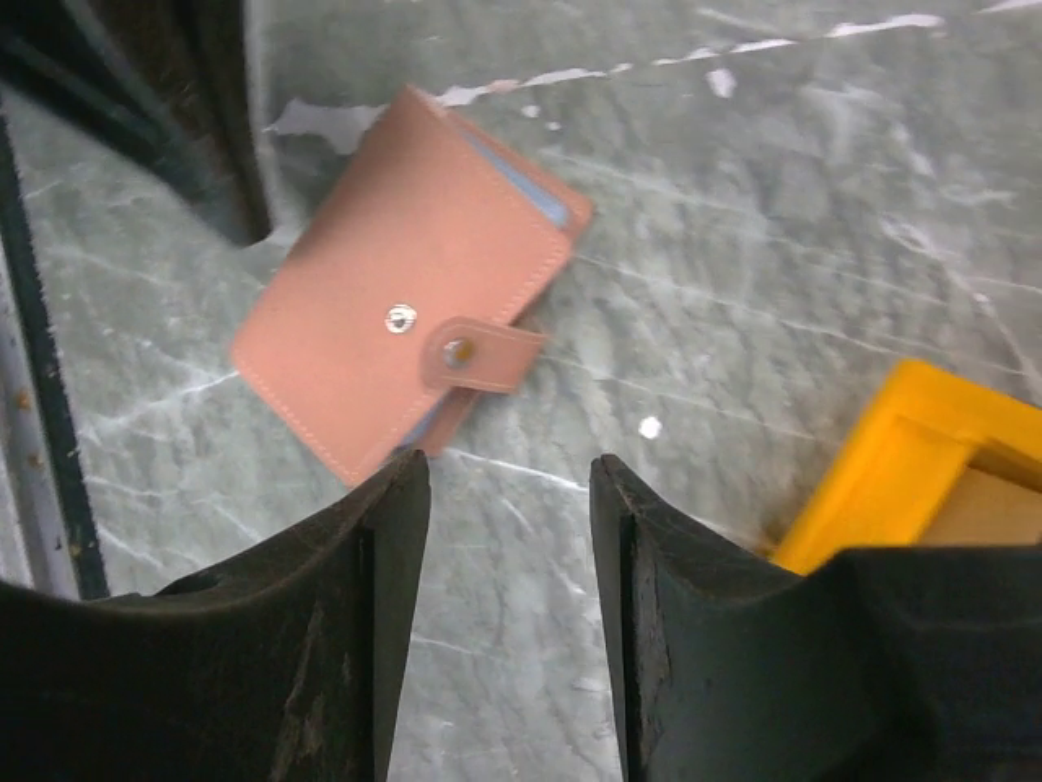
The width across the card holder at (375,341) works out to 8.3 centimeters.
Based on the photo, the length of the card holder at (375,341) is estimated at 11.6 centimeters.
From the lens, the card holder at (375,341) is about 19.8 centimeters away.
